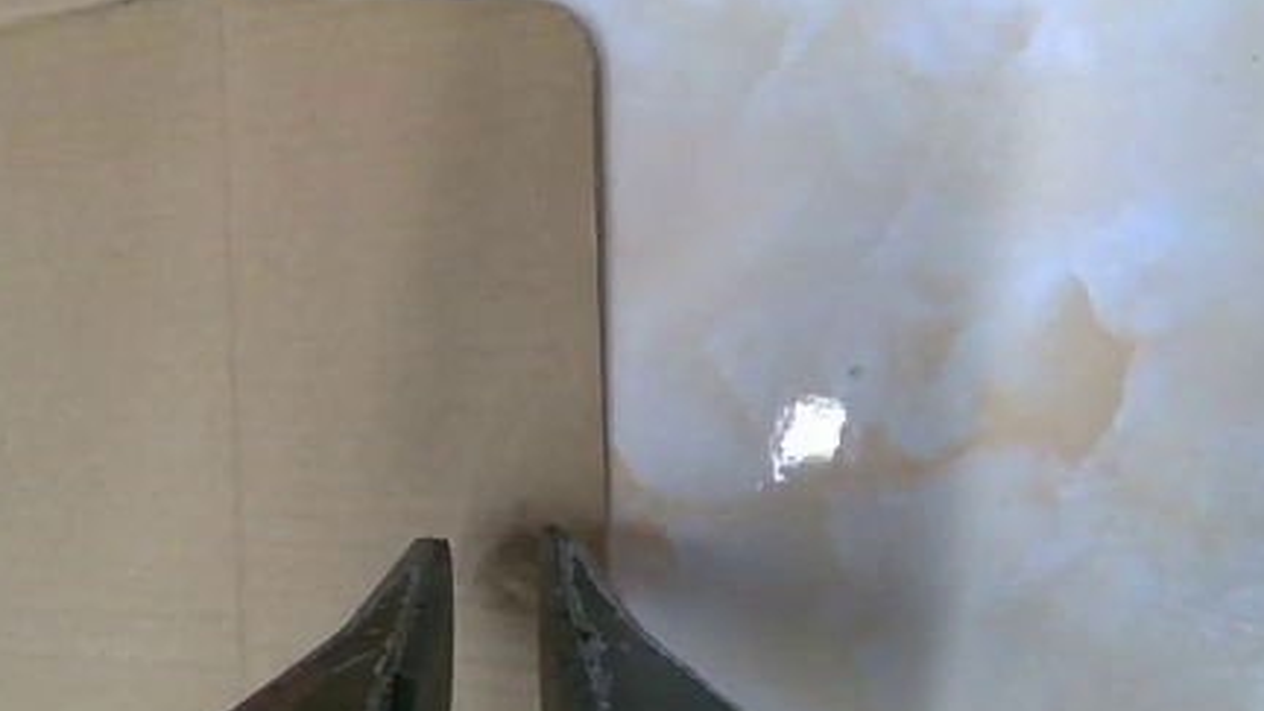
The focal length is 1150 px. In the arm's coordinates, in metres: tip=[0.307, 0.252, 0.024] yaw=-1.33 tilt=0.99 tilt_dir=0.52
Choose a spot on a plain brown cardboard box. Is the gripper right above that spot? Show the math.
Plain brown cardboard box: at (68, 294)
Spot straight below the gripper: (526, 558)
Offset right in the image ≈ -0.081 m
Offset up in the image ≈ 0.040 m
Image right, in the arm's axes = (cos(yaw), sin(yaw)) = (cos(-1.33), sin(-1.33)) = (0.238, -0.971)
Image up, in the arm's axes = (-sin(yaw), cos(yaw)) = (0.971, 0.238)
Move = offset right × image right + offset up × image up = -0.081 × (0.238, -0.971) + 0.040 × (0.971, 0.238) = (0.020, 0.088) m
New position = tip + move = (0.307, 0.252) + (0.020, 0.088) = (0.327, 0.340) m
Distance to move = √(0.020² + 0.088²) = 0.090 m
Lined up (within 0.02 m)? 0.090 ≥ 0.02, so no
